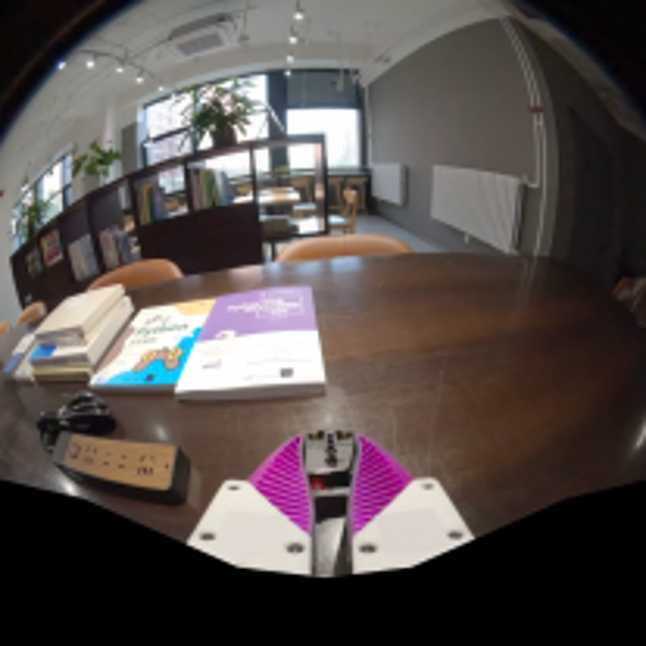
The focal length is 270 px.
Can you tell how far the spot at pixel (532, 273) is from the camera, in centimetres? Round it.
about 65 centimetres
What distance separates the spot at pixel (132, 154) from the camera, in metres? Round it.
about 4.09 metres
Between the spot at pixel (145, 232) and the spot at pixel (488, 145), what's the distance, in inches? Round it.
about 118 inches
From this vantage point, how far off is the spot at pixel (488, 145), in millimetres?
about 1865 millimetres
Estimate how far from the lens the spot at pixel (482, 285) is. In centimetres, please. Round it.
about 56 centimetres
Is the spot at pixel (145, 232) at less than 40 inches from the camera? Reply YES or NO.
NO
